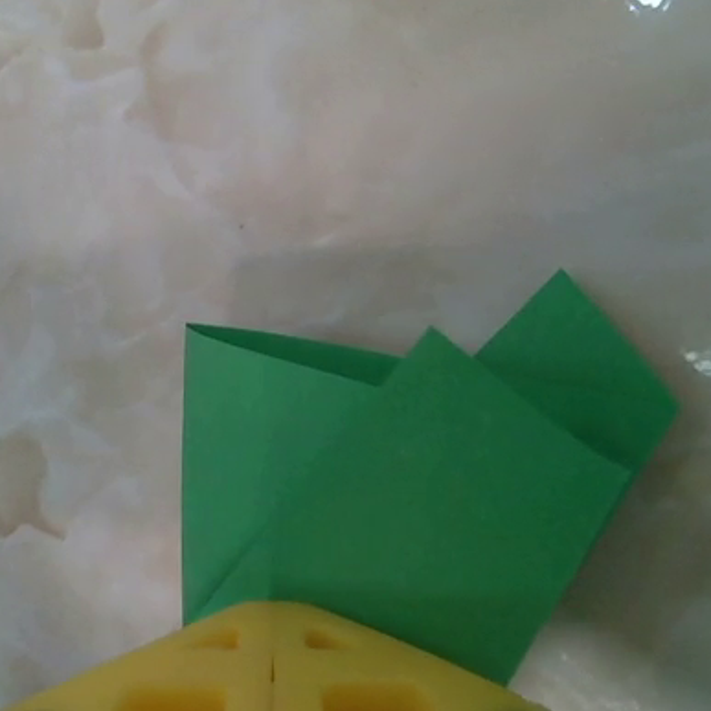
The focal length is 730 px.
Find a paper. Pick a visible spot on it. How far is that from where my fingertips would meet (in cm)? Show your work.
Where the fingertips would meet: pixel (277, 638), depth ≈ 9.3 cm
Paper: pixel (425, 495), depth ≈ 8.1 cm
Ahead = object depth - fingertip depth = 8.1 - 9.3 = -1.2 cm
Right of the fingertips ≈ 1.7 cm
Down from the fingertips ≈ -2.1 cm
Total distance = √(ahead² + right² + down²) = √((-1.2)² + 1.7² + (-2.1)²) = 3.0 cm
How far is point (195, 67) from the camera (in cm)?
13.2
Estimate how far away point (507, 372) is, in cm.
9.3
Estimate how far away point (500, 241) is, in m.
0.10
